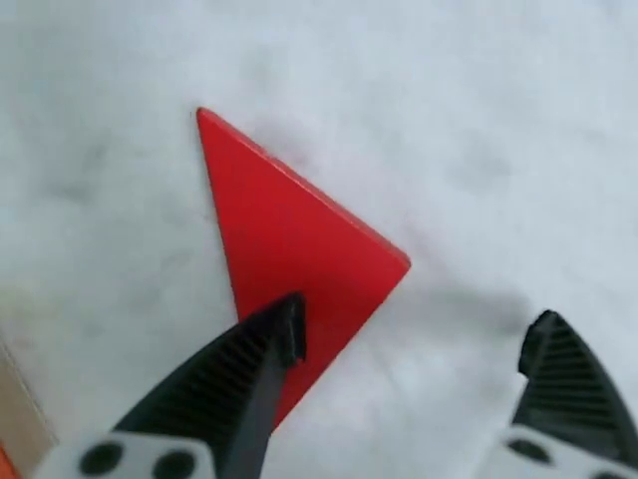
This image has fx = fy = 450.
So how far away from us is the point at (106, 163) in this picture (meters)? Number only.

0.123

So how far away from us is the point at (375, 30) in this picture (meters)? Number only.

0.107

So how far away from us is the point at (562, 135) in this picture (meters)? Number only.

0.108

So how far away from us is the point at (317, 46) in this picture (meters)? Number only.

0.109

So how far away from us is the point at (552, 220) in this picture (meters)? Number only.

0.113

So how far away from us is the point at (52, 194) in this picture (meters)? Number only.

0.128

